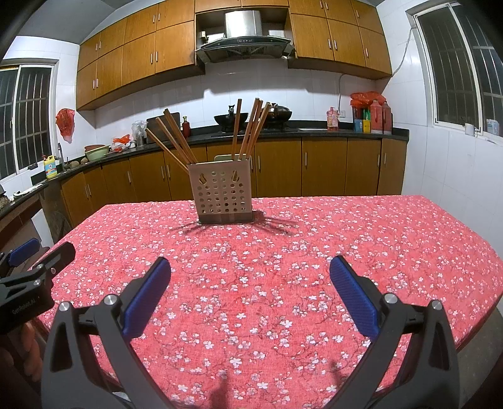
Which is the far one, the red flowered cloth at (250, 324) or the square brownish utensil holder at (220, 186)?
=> the square brownish utensil holder
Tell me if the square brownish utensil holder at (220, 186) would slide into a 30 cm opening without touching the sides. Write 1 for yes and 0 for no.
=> 1
